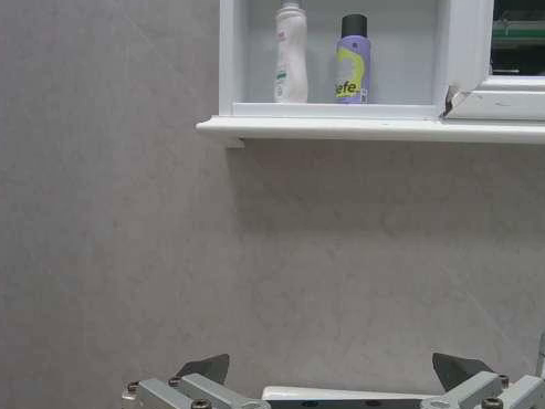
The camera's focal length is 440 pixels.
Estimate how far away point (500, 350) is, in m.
0.632
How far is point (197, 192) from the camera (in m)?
0.644
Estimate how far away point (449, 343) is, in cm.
63.6
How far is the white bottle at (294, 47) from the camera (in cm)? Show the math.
Real span: about 3.6 cm
Edge pixels: (276, 47), (305, 47)
Span in pixels = 305 - 276 = 29 px
Distance = focal length * real span / span in pixels = 440 * 3.6 / 29 = 54.6 cm
